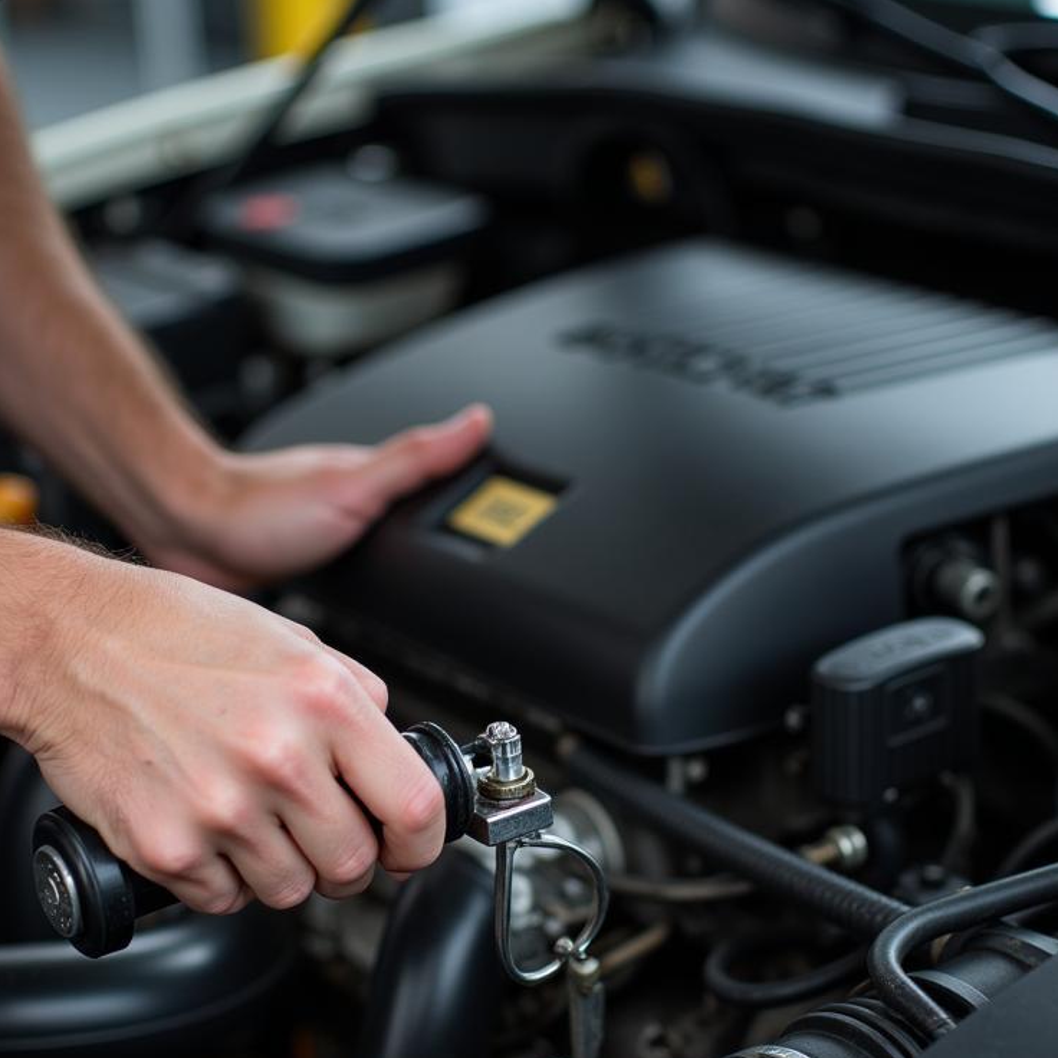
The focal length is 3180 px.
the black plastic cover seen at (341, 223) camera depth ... 5.8 ft
